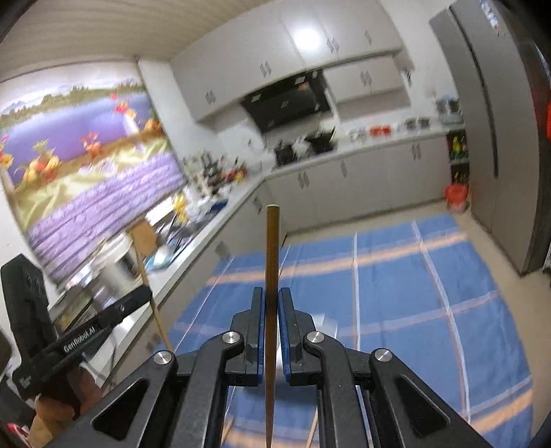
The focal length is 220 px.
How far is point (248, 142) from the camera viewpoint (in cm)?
263.5

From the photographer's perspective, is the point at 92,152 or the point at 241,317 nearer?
the point at 241,317

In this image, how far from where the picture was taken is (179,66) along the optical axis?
195.3 cm

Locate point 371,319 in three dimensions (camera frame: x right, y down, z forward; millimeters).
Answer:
(185, 178, 363)

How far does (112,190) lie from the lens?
1.200 m

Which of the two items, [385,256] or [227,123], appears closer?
[385,256]

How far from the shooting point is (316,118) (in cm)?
230.9

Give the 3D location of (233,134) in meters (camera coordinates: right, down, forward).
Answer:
(-0.529, -1.147, 2.629)

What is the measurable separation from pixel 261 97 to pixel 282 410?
8.211 feet

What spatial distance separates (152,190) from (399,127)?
2.531 metres

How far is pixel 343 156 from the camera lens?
1.946 m

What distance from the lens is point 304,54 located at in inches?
66.25

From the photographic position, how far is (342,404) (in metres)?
0.043

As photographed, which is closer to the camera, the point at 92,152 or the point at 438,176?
the point at 92,152

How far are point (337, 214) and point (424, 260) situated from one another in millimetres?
1856

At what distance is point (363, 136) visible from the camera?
2230mm

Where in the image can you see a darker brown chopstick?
[272,275]

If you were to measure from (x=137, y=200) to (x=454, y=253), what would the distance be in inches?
69.94
